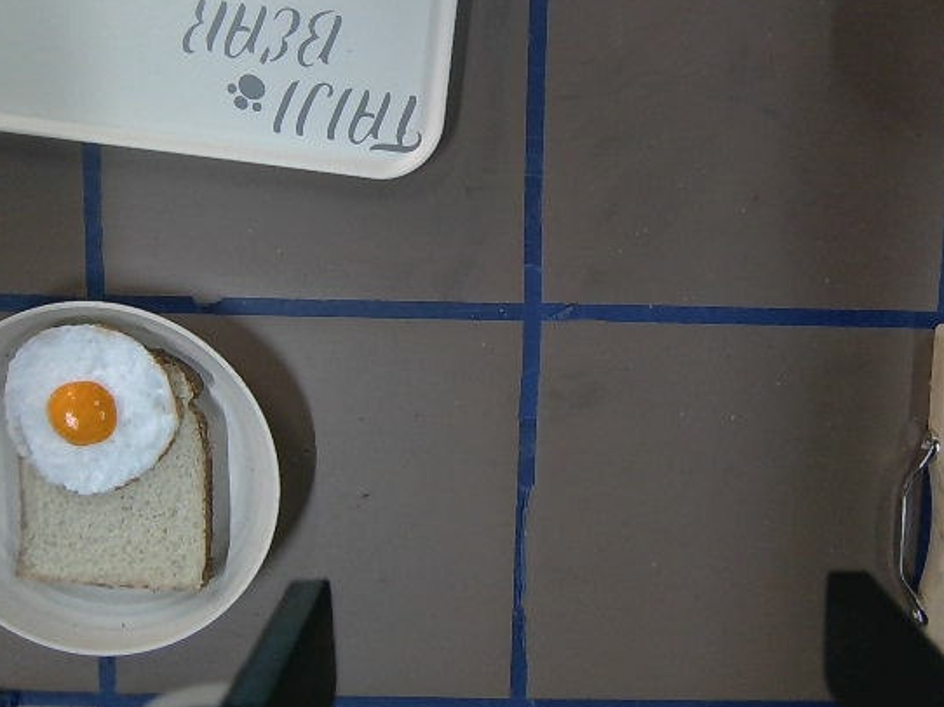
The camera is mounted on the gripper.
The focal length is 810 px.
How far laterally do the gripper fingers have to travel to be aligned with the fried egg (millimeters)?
Estimate: 238 millimetres to the left.
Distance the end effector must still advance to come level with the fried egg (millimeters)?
About 268 millimetres along the axis.
